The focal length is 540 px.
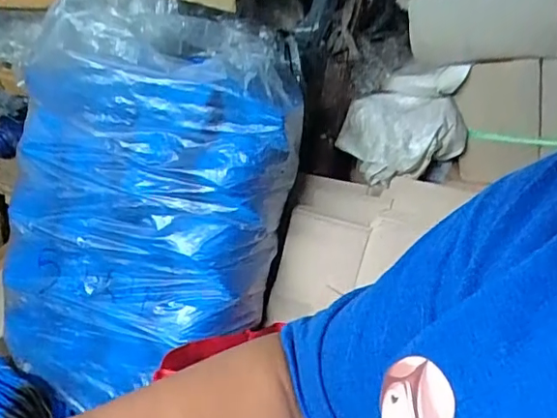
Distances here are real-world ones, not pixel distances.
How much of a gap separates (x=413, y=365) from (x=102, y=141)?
48.5 cm

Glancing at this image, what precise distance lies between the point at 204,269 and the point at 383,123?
301mm

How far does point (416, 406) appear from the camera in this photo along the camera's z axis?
0.214 m

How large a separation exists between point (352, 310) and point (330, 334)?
1.9cm

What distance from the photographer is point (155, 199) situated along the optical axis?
609 mm

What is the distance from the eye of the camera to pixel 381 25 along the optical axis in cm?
69.3

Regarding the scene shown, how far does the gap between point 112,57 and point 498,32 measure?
447 millimetres

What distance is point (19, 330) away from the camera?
74.4cm

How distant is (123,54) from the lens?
0.610 metres

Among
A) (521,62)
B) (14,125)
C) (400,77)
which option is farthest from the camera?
(14,125)

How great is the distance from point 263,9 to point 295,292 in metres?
0.375

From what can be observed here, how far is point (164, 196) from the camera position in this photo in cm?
60.7

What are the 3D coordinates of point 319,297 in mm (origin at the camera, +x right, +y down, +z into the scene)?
(54, 118, 726)

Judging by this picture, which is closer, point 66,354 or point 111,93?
point 111,93

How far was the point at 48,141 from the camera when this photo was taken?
650 mm

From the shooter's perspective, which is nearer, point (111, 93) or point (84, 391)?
point (111, 93)

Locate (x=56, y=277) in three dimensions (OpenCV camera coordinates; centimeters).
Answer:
(-28.7, 8.8, 69.0)

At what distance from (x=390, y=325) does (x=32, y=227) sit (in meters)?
0.567

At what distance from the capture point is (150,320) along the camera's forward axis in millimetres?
635

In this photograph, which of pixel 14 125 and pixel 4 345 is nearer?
pixel 4 345

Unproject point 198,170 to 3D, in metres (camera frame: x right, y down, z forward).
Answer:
(-0.087, -0.041, 0.586)

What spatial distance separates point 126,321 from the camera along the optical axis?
648mm

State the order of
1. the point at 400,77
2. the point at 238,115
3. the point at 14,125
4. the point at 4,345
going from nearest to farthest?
the point at 238,115 < the point at 400,77 < the point at 4,345 < the point at 14,125
